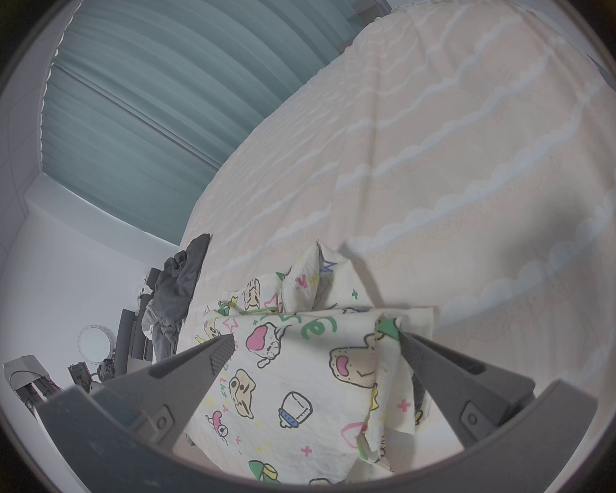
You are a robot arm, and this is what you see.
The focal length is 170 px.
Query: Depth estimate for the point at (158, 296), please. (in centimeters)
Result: 44.9 centimeters
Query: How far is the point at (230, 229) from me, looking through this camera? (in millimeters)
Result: 414 millimeters
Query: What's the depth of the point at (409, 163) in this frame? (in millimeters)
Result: 150 millimeters
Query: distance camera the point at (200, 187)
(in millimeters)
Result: 1617 millimeters
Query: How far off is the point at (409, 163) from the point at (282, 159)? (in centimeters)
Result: 30.2 centimeters
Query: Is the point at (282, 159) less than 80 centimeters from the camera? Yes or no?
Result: yes
